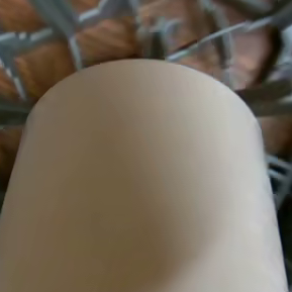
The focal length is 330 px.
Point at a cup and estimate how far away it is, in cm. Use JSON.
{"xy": [132, 202], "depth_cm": 6.1}
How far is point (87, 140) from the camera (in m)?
0.070
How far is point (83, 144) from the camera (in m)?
0.070
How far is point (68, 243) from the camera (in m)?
0.060
